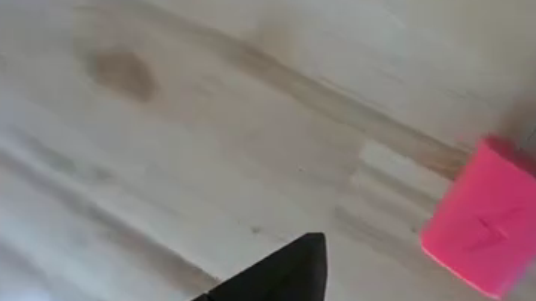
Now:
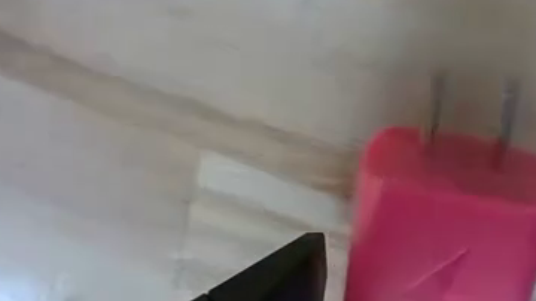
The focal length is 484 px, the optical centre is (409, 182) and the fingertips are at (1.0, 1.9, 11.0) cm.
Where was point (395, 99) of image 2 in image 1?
[500, 125]
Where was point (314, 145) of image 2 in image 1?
[442, 145]
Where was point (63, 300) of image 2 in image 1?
[249, 228]
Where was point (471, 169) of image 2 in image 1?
[534, 172]
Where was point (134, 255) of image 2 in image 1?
[306, 202]
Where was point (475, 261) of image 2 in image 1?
[523, 215]
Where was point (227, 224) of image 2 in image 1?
[374, 188]
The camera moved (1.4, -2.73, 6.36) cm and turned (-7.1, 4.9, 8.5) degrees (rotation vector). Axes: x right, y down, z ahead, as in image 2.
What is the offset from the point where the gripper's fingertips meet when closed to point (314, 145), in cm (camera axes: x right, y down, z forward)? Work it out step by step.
Match in image 1: (442, 145)
Lens distortion: small
Without the rotation = (442, 145) rotated by (7.1, -4.9, -8.5) degrees = (390, 83)
Parallax in x = 390 − 314 = 76 px
Pixels from centre = 390 − 409 = -19 px
Depth = (focal length × move right − pixels from centre × move ahead) ÷ parallax = (484 × 1.4 − (-19) × 6.36) ÷ 76 = (677.6 − (-120.84)) ÷ 76 = 798.44 ÷ 76 = 10.5 cm
Right of the camera = (x − centre x) × depth ÷ focal length = (314 − 409) × 10.5 ÷ 484 = -2.1 cm
Down from the camera = (y − centre y) × depth ÷ focal length = (145 − 182) × 10.5 ÷ 484 = -0.8 cm
From the fingertips = (right, down, depth) − fingertips = (-2.1, -0.8, 10.5) − (1.0, 1.9, 11.0) = (-3.1, -2.7, -0.5) cm
If I closed now, would that point be between the fingertips? no
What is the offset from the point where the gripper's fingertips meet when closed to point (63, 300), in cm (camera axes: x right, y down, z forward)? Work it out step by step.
Match in image 1: (249, 228)
Lens distortion: small
Without the rotation = (249, 228) rotated by (7.1, -4.9, -8.5) degrees = (208, 195)
Parallax in x = 208 − 63 = 145 px
Pixels from centre = 208 − 409 = -201 px
Depth = (focal length × move right − pixels from centre × move ahead) ÷ parallax = (484 × 1.4 − (-201) × 6.36) ÷ 145 = (677.6 − (-1278.36)) ÷ 145 = 1955.96 ÷ 145 = 13.5 cm
Right of the camera = (x − centre x) × depth ÷ focal length = (63 − 409) × 13.5 ÷ 484 = -9.7 cm
Down from the camera = (y − centre y) × depth ÷ focal length = (300 − 182) × 13.5 ÷ 484 = 3.3 cm
From the fingertips = (right, down, depth) − fingertips = (-9.7, 3.3, 13.5) − (1.0, 1.9, 11.0) = (-10.7, 1.4, 2.5) cm
If I closed now, would that point be between the fingertips? no
